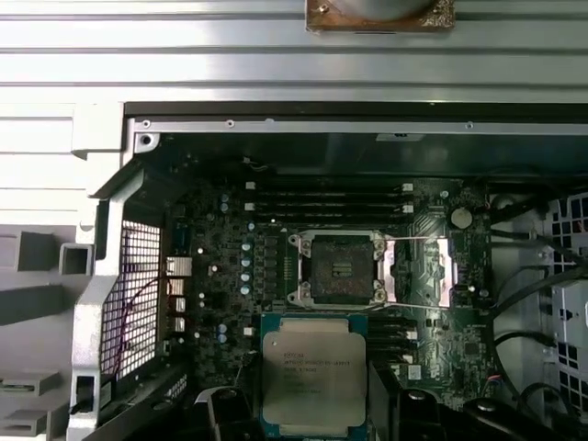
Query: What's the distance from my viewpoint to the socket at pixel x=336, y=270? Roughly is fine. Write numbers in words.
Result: Fourteen inches
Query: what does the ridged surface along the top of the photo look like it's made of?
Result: It looks like bare silvery metal, probably aluminium.
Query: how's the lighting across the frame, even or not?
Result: It's uneven, with the top and left edges bright and the inside of the case quite dark.
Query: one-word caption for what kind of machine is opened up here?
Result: Computer
